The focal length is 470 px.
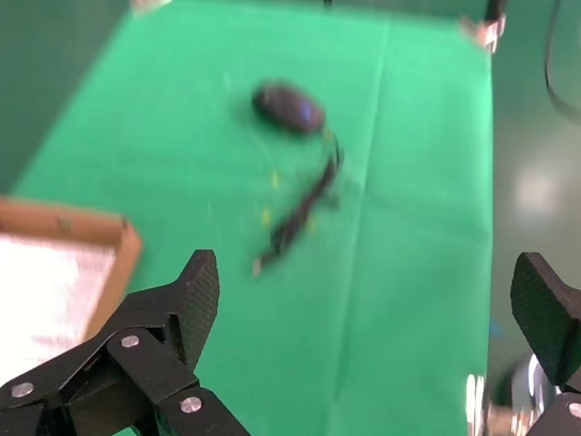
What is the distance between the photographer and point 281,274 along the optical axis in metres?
0.526

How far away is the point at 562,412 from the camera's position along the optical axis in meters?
0.080

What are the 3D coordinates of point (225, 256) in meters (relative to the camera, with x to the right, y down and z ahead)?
(-0.073, 0.045, 0.543)

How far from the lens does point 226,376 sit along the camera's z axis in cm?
46.9

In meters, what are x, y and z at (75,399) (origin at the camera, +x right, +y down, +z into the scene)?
(-0.045, 0.038, 0.101)

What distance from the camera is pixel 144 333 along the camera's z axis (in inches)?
4.38

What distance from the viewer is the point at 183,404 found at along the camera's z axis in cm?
8.9

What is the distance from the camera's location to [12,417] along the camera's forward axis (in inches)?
3.53

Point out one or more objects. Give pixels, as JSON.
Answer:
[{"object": "mouse", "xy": [287, 108]}]

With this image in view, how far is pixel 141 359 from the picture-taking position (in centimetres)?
10.2

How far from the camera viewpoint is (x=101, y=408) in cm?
10.5
